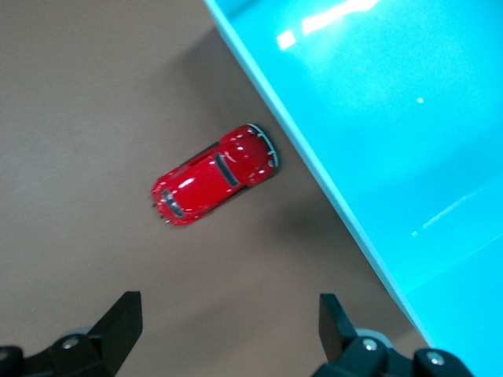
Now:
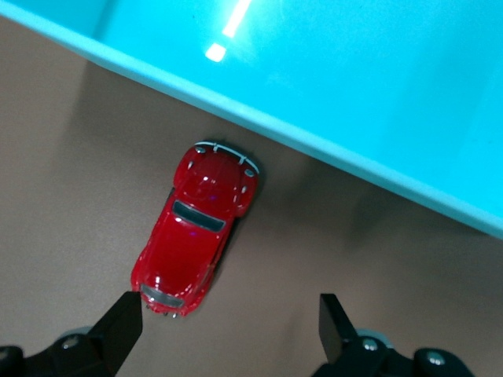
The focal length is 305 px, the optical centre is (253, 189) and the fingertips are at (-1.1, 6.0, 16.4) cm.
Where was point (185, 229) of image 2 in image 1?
[213, 172]
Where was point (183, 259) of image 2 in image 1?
[199, 190]
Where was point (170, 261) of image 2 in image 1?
[190, 186]
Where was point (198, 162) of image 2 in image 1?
[245, 137]
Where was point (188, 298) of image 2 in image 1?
[186, 215]
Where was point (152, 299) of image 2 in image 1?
[164, 201]
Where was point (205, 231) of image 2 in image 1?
[224, 181]
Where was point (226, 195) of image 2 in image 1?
[249, 169]
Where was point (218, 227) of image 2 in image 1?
[234, 184]
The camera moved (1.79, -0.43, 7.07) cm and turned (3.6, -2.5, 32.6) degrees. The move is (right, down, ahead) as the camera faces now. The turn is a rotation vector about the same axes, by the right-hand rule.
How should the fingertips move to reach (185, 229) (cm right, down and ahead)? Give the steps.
In image 1: (213, 172)
Lens distortion: small
With the camera's turn undone = (213, 172) rotated by (-3.6, 2.5, -32.6) degrees = (228, 211)
Parallax in x = 228 - 185 = 43 px
Pixels from centre = 228 - 253 = -25 px
Depth = (focal length × move right - pixels from centre × move ahead) / parallax = (305 × 1.79 - (-25) × 7.07) / 43 = (545.95 - (-176.75)) / 43 = 722.7 / 43 = 16.8 cm
Right of the camera = (x - centre x) × depth / focal length = (185 - 253) × 16.8 / 305 = -3.7 cm
Down from the camera = (y - centre y) × depth / focal length = (229 - 189) × 16.8 / 305 = 2.2 cm
From the fingertips = (right, down, depth) - fingertips = (-3.7, 2.2, 16.8) - (-1.1, 6.0, 16.4) = (-2.6, -3.8, 0.4) cm
Between the fingers? no
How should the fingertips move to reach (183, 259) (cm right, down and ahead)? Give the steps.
In image 1: (199, 190)
Lens distortion: small
With the camera's turn undone = (199, 190) rotated by (-3.6, 2.5, -32.6) degrees = (226, 233)
Parallax in x = 226 - 183 = 43 px
Pixels from centre = 226 - 253 = -27 px
Depth = (focal length × move right - pixels from centre × move ahead) / parallax = (305 × 1.79 - (-27) × 7.07) / 43 = (545.95 - (-190.89)) / 43 = 736.84 / 43 = 17.1 cm
Right of the camera = (x - centre x) × depth / focal length = (183 - 253) × 17.1 / 305 = -3.9 cm
Down from the camera = (y - centre y) × depth / focal length = (259 - 189) × 17.1 / 305 = 3.9 cm
From the fingertips = (right, down, depth) - fingertips = (-3.9, 3.9, 17.1) - (-1.1, 6.0, 16.4) = (-2.8, -2.1, 0.7) cm
Between the fingers? no
